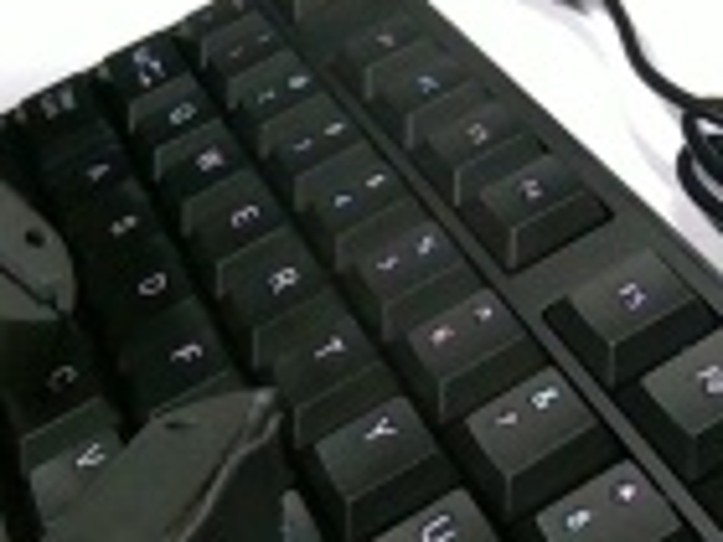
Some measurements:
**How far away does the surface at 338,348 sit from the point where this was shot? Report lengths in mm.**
Approximately 167 mm.

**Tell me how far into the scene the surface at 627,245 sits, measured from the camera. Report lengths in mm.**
Approximately 166 mm.

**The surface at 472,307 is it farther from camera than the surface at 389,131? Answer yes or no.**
No.

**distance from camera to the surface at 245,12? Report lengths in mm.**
Approximately 245 mm.

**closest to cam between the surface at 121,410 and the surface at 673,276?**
The surface at 673,276.

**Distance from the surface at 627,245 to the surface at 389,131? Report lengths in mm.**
Approximately 54 mm.

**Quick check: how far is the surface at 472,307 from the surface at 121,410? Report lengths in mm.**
Approximately 58 mm.

